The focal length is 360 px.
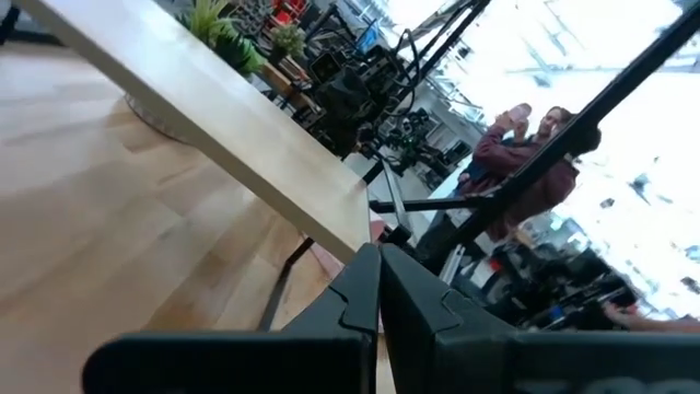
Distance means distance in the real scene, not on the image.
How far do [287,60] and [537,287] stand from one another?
1.740 m

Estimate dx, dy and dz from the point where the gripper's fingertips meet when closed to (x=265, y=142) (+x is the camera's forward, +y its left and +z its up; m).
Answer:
(0.158, 0.076, 0.062)

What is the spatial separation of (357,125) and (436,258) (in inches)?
14.09

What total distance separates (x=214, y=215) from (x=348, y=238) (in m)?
0.250

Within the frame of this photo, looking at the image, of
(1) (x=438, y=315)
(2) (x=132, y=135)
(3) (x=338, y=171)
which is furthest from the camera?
(2) (x=132, y=135)

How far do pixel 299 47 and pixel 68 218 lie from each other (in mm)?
1960

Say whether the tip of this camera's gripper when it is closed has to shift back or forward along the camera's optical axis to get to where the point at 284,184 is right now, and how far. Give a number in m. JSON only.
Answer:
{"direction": "forward", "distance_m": 0.123}

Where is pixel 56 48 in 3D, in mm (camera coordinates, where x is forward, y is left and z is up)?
(457, 385, 197)

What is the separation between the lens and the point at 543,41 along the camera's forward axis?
10.899ft

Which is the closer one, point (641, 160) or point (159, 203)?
point (159, 203)

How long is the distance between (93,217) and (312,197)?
0.653 ft

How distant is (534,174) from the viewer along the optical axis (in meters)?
0.726

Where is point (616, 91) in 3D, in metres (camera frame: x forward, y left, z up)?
(0.636, -0.479, 0.197)

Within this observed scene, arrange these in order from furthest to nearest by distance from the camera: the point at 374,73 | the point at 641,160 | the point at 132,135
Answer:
the point at 641,160 > the point at 374,73 > the point at 132,135

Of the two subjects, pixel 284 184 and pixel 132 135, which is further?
pixel 132 135

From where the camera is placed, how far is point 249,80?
519 millimetres

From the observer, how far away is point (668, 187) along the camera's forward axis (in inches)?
124.60

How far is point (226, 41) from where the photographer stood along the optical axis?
47.2cm

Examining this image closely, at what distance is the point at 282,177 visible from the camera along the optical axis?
238 mm

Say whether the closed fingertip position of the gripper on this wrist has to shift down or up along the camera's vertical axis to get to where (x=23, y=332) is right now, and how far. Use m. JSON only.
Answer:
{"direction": "down", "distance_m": 0.057}

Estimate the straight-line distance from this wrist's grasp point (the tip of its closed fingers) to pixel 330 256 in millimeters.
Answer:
448

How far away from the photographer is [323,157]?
36.2 centimetres

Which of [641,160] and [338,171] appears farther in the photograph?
[641,160]

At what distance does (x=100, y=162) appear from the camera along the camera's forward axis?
0.354m

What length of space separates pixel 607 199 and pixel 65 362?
13.816ft

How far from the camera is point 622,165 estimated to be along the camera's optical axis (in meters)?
3.465

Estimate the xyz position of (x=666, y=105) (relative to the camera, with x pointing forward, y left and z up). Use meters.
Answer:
(3.069, -2.750, 0.827)
